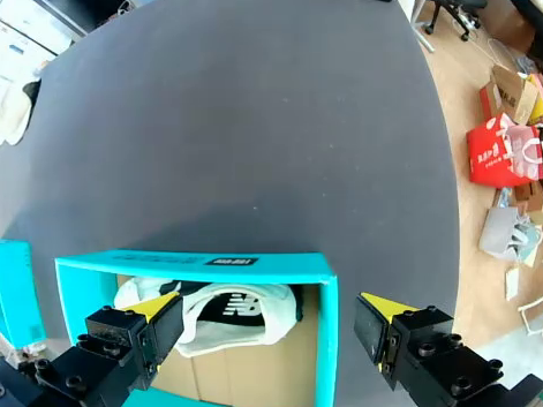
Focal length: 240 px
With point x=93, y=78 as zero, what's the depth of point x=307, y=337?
Around -10.6cm, I think.

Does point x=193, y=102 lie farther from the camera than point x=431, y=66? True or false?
False

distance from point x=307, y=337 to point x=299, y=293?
Roughly 7.3cm in a straight line.

